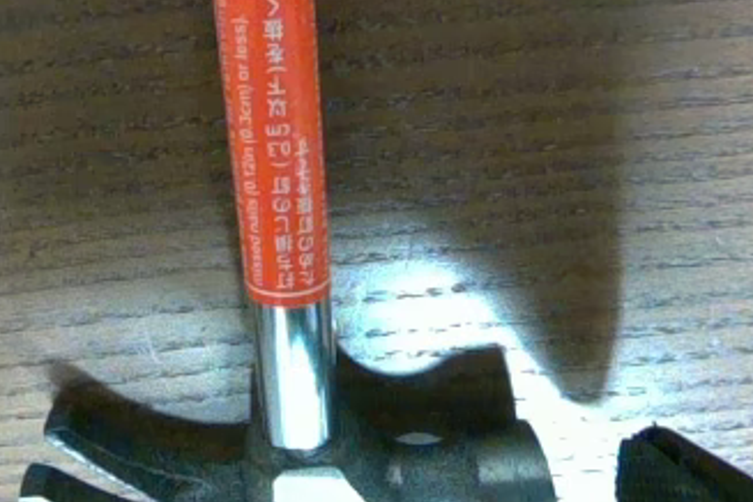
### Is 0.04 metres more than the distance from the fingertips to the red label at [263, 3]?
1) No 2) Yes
1)

